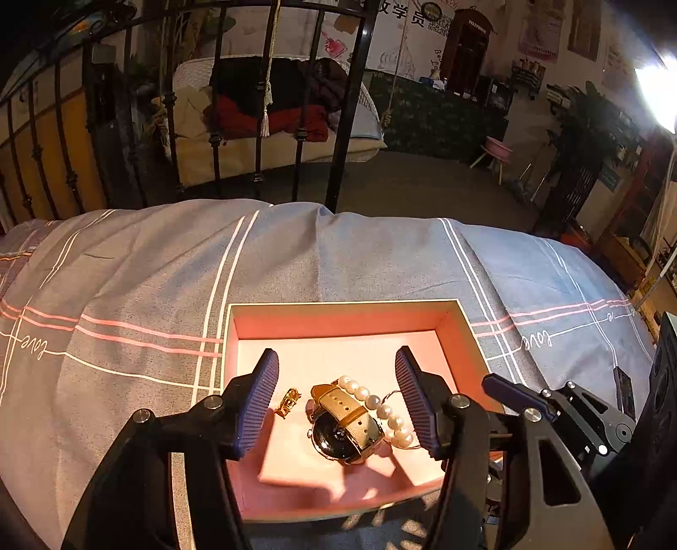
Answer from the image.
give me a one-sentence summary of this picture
A black two-fingered gripper is over a pink-lined box holding a watch, a pearl-like bead bracelet and a small gold-coloured item, on a bed with a metal rail and a dim room behind.

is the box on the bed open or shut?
The box is open.

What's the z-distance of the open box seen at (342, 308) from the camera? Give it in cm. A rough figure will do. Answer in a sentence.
Its depth is about 20cm.

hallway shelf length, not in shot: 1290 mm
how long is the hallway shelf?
The hallway shelf is 1290 mm long.

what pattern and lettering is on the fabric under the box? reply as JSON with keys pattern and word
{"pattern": "white and pink stripes", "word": "love"}

